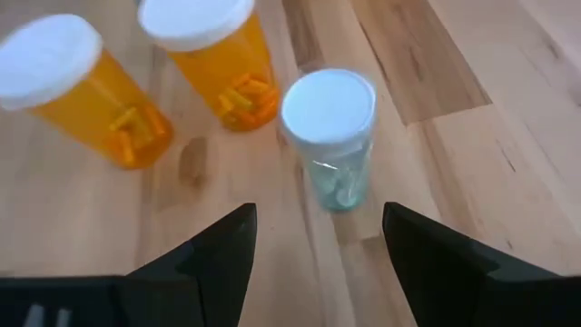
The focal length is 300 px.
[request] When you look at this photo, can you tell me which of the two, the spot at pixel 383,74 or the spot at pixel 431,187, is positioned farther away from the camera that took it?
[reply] spot at pixel 383,74
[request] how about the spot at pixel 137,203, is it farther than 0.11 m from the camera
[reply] Yes
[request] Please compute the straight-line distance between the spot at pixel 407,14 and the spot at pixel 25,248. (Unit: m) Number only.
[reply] 0.252
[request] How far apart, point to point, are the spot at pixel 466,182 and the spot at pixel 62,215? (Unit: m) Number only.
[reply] 0.205
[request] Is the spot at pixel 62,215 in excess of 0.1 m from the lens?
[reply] Yes
